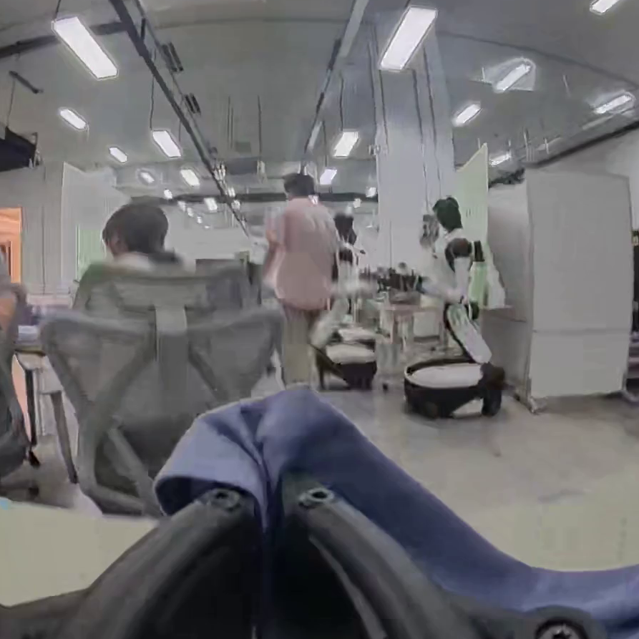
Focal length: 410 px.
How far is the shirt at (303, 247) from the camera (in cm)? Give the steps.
Actual span ≈ 75.5 cm
Endpoints: (303, 197), (303, 309)
Apparent span = 309 - 197 = 112 px
Depth = focal length × actual span / apparent span = 410 × 75.5 / 112 = 276.4 cm
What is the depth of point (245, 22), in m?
5.171
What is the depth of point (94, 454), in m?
0.900
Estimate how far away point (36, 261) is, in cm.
593.9
